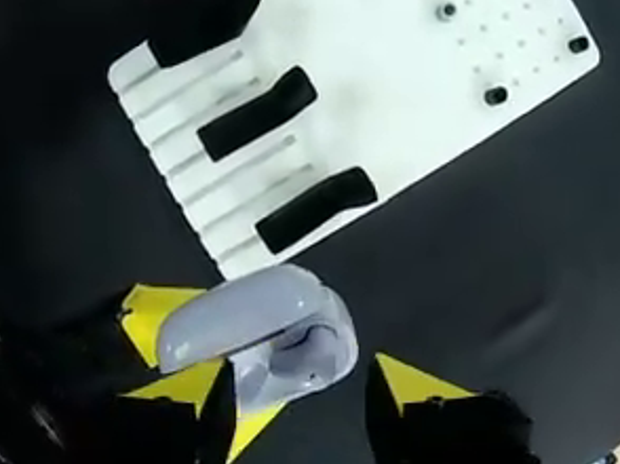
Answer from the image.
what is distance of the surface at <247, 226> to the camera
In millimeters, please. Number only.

261

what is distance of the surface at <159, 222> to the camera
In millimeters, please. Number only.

267

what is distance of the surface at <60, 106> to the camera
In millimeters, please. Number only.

252

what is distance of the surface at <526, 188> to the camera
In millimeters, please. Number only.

271

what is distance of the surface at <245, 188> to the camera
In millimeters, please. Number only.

257

